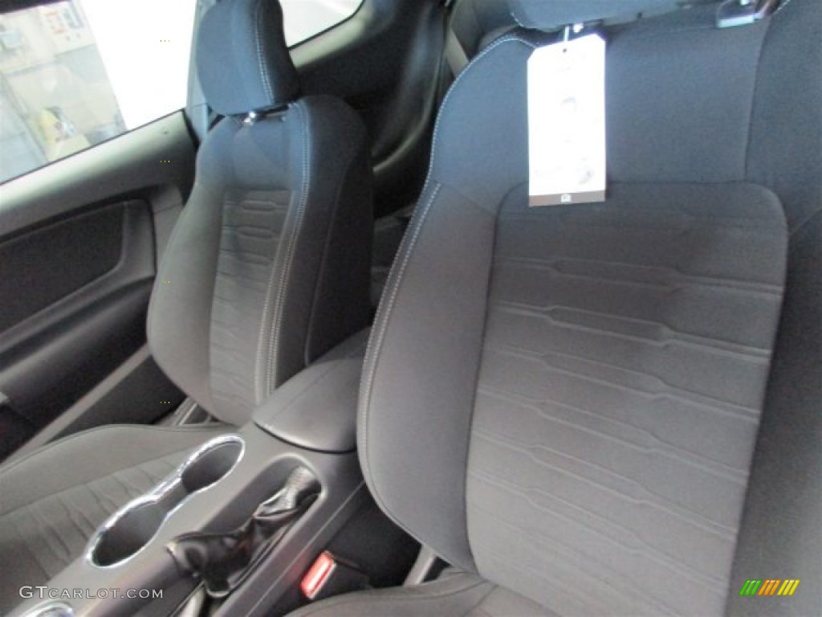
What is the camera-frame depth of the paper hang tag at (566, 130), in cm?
57.9
